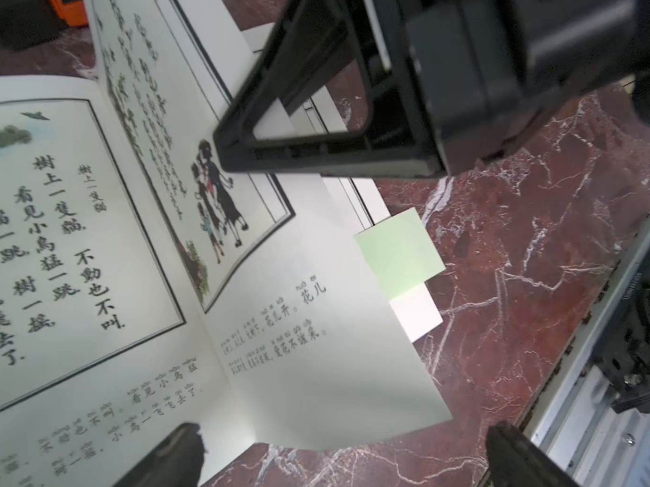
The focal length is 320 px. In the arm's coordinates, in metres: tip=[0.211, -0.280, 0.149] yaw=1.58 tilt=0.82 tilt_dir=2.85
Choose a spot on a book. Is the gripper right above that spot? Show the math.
Book: pixel (126, 290)
Where the gripper would land: (282, 393)
Error right in the image ≈ -0.104 m
Error up in the image ≈ 0.061 m
Image right, in the arm's axes = (cos(yaw), sin(yaw)) = (cos(1.58), sin(1.58)) = (-0.009, 1.000)
Image up, in the arm's axes = (-sin(yaw), cos(yaw)) = (-1.000, -0.009)
Move = error right * image right + error up * image up = -0.104 * (-0.009, 1.000) + 0.061 * (-1.000, -0.009) = (-0.060, -0.105) m
Goal = tip + move = (0.211, -0.280) + (-0.060, -0.105) = (0.151, -0.385) m
Length of the move = sqrt((-0.060)^2 + (-0.105)^2) = 0.121 m
Lined up (within 0.02 m)? 0.121 >= 0.02, so no
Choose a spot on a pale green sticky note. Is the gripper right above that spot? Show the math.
Pale green sticky note: pixel (402, 257)
Where the gripper would land: (282, 393)
Error right in the image ≈ 0.097 m
Error up in the image ≈ 0.100 m
Image right, in the arm's axes = (cos(yaw), sin(yaw)) = (cos(1.58), sin(1.58)) = (-0.009, 1.000)
Image up, in the arm's axes = (-sin(yaw), cos(yaw)) = (-1.000, -0.009)
Move = error right * image right + error up * image up = 0.097 * (-0.009, 1.000) + 0.100 * (-1.000, -0.009) = (-0.101, 0.096) m
Goal = tip + move = (0.211, -0.280) + (-0.101, 0.096) = (0.110, -0.184) m
Length of the move = sqrt((-0.101)^2 + 0.096^2) = 0.139 m
Lined up (within 0.02 m)? 0.139 >= 0.02, so no
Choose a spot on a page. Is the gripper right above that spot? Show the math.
Page: pixel (53, 357)
Where the gripper would land: (282, 393)
Error right in the image ≈ -0.135 m
Error up in the image ≈ 0.022 m
Image right, in the arm's axes = (cos(yaw), sin(yaw)) = (cos(1.58), sin(1.58)) = (-0.009, 1.000)
Image up, in the arm's axes = (-sin(yaw), cos(yaw)) = (-1.000, -0.009)
Move = error right * image right + error up * image up = -0.135 * (-0.009, 1.000) + 0.022 * (-1.000, -0.009) = (-0.021, -0.135) m
Goal = tip + move = (0.211, -0.280) + (-0.021, -0.135) = (0.190, -0.415) m
Length of the move = sqrt((-0.021)^2 + (-0.135)^2) = 0.137 m
Lined up (within 0.02 m)? 0.137 >= 0.02, so no
